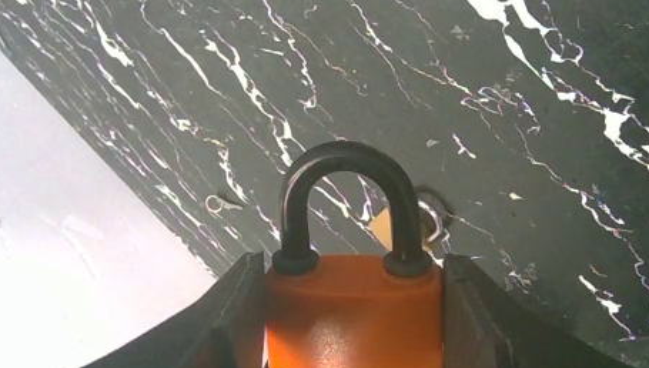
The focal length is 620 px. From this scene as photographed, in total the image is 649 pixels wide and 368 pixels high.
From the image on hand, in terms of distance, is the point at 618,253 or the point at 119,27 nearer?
the point at 618,253

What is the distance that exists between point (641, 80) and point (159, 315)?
66.9 centimetres

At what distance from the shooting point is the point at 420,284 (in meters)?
0.139

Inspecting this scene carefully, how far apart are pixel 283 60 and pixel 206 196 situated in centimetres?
25.7

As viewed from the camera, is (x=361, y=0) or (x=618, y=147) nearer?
(x=618, y=147)

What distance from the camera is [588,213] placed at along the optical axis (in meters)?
0.269

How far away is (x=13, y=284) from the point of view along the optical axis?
724 millimetres

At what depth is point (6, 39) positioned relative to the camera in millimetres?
690

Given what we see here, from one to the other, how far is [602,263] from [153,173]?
475 mm

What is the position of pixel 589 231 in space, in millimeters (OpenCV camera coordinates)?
(122, 22, 275)

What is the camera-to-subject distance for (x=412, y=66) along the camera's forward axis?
0.287 m

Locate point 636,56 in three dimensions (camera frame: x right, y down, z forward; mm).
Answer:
(109, -44, 207)

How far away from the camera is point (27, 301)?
724 mm

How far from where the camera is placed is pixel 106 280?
2.496 ft

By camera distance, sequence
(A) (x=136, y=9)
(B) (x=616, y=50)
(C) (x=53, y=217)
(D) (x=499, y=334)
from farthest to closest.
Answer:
1. (C) (x=53, y=217)
2. (A) (x=136, y=9)
3. (B) (x=616, y=50)
4. (D) (x=499, y=334)

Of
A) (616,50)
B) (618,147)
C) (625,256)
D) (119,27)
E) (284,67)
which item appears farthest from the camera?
(119,27)

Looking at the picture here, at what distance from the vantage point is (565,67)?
230 millimetres

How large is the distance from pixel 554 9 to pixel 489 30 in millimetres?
31

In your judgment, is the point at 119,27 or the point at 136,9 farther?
the point at 119,27

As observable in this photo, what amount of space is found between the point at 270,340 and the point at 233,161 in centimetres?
35.8

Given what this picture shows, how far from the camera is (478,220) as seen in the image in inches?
12.90

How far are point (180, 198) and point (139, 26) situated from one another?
0.744 ft

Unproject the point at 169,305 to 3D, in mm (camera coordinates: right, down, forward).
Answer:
(-190, 150, 777)
